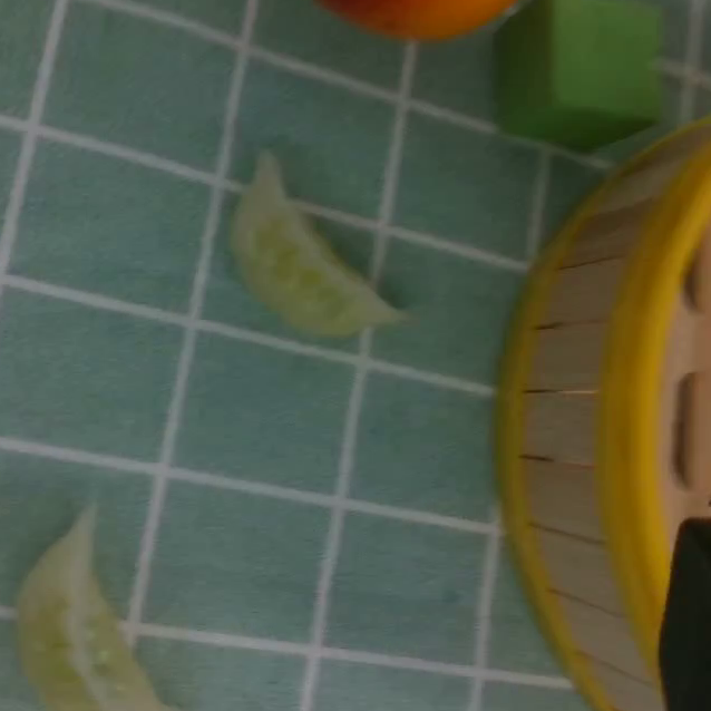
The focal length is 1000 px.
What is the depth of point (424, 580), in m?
0.29
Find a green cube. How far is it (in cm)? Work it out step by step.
Position in the image: (578, 42)
Endpoints: (495, 69), (653, 69)
Span in pixels = 653 - 495 = 158 px
Actual span: about 4.7 cm
Depth = focal length * actual span / span in pixels = 1000 * 4.7 / 158 = 29.7 cm
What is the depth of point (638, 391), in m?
0.24
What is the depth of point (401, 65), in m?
0.30
